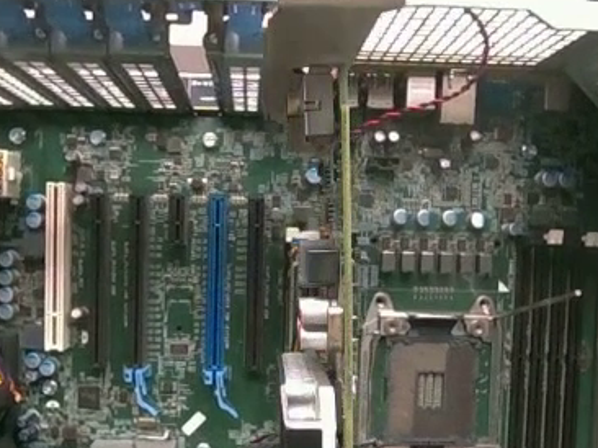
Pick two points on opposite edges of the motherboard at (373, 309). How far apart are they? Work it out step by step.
Actual size ~ 30.8 cm
Endpoints: (18, 335), (593, 294)
Apparent size = sqrt((593 - 18)**2 + (335 - 294)**2) = 576 px
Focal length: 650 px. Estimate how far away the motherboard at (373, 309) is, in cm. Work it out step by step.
Depth = focal length * actual size / apparent size = 650 * 30.8 / 576 = 34.8 cm
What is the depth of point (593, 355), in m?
0.350
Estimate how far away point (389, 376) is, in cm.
34.4
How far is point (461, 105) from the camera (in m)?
0.310
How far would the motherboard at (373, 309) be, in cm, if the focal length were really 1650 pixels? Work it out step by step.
Depth = focal length * actual size / apparent size = 1650 * 30.8 / 576 = 88.2 cm
